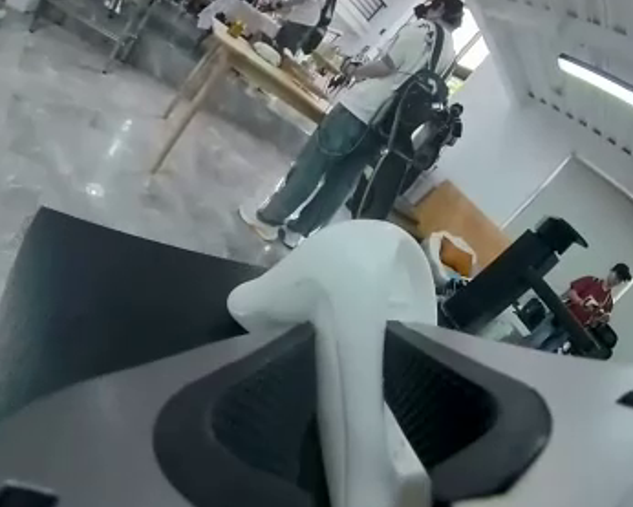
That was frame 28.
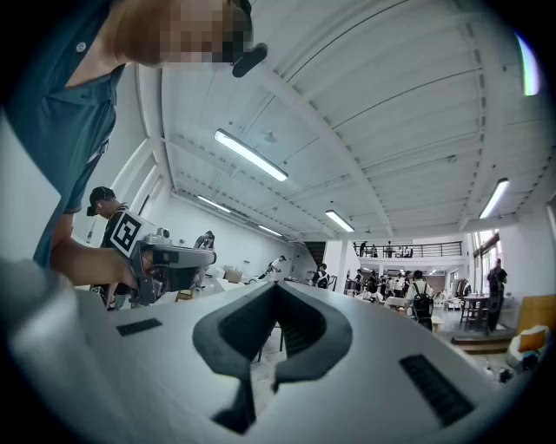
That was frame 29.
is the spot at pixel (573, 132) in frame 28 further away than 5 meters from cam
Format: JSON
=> {"estimate": false}
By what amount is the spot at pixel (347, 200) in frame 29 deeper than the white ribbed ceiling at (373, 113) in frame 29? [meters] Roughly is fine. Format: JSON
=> {"estimate_m": 1.6}
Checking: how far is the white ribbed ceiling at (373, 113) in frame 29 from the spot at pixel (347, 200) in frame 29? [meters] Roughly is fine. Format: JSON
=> {"estimate_m": 1.8}
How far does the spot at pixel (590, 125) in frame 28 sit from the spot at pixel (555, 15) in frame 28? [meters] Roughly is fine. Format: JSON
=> {"estimate_m": 1.8}
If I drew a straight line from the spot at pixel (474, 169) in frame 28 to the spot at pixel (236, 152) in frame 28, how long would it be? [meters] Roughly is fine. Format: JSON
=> {"estimate_m": 3.5}
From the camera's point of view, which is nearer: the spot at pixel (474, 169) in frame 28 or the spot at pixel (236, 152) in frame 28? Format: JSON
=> {"estimate": "spot at pixel (236, 152) in frame 28"}
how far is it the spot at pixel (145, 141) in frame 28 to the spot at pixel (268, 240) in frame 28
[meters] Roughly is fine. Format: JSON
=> {"estimate_m": 0.9}
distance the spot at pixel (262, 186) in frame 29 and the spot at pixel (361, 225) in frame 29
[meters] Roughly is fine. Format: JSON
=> {"estimate_m": 2.9}
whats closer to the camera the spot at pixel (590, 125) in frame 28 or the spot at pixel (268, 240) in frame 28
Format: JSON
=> {"estimate": "spot at pixel (268, 240) in frame 28"}
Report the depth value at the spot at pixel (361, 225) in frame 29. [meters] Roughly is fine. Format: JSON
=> {"estimate_m": 3.4}
